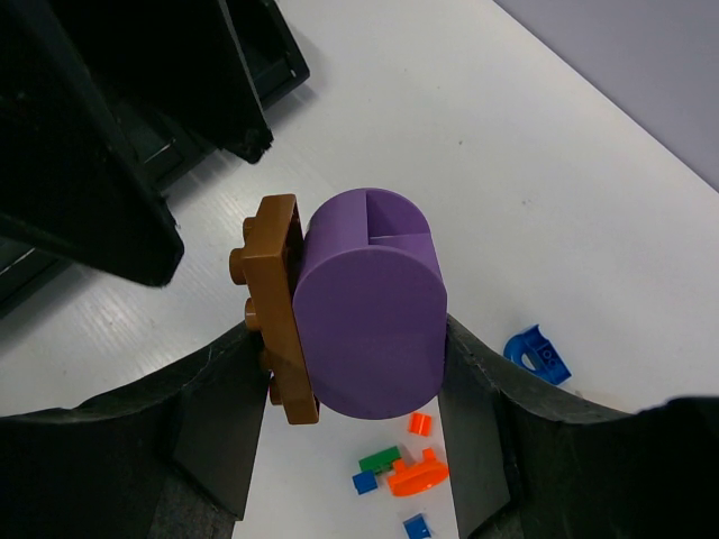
(1) Estimate depth: the purple rounded lego near [371, 304]. (in centimetres) Digits only.
Solution: 10.8
(2) Estimate the distance from the camera to the surface at [691, 175]. (in centimetres) Digits only.
Solution: 41.6
(3) Which is farther from the spot the photo was taken from, the surface at [526, 199] or the brown plate near [280, 308]?
Solution: surface at [526, 199]
(4) how much further back is the surface at [508, 168] compared to the surface at [387, 262]
(in centimetres) Digits only.
Solution: 30.8
(5) depth from camera for the surface at [649, 386]
(in centimetres) Digits only.
Solution: 36.6
